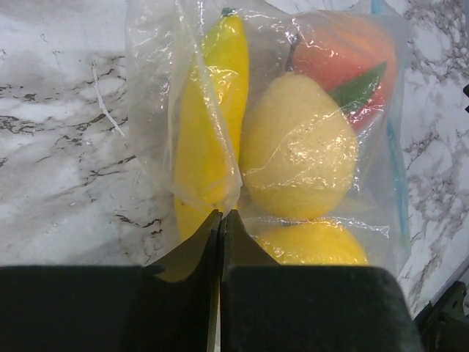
From the camera's view, can you rule out the lemon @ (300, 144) being to the left of the yellow banana?
Yes
If the yellow banana got shoved away from the lemon, would it move to the right from the camera's view?
No
